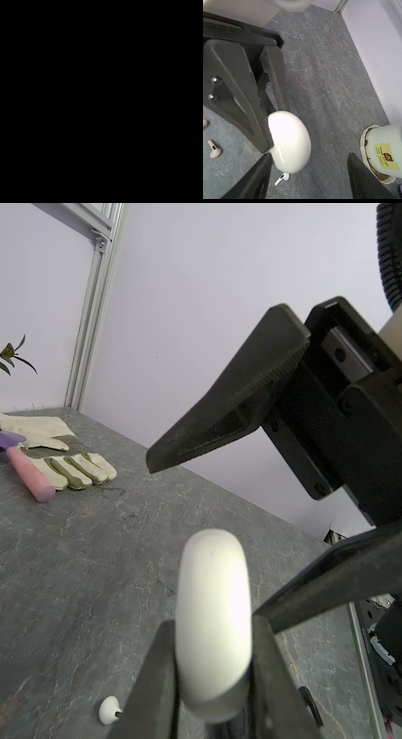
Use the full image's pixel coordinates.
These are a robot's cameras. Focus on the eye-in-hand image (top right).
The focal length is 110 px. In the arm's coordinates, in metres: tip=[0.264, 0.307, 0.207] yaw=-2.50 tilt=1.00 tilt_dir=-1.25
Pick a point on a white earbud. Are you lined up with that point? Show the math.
White earbud: pixel (282, 177)
Going straight down, the gripper lands at: (271, 157)
Gap right in the picture ≈ 0.027 m
Gap up in the picture ≈ -0.035 m
Picture right, in the arm's axes = (cos(yaw), sin(yaw)) = (cos(-2.50), sin(-2.50)) = (-0.801, -0.598)
Picture up, in the arm's axes = (-sin(yaw), cos(yaw)) = (0.598, -0.801)
Move = gap right · picture right + gap up · picture up = 0.027 · (-0.801, -0.598) + (-0.035) · (0.598, -0.801) = (-0.043, 0.012) m
Goal = tip + move = (0.264, 0.307) + (-0.043, 0.012) = (0.221, 0.319) m
Length of the move = √((-0.043)² + 0.012²) = 0.045 m
Lined up (within 0.02 m)? 0.045 ≥ 0.02, so no
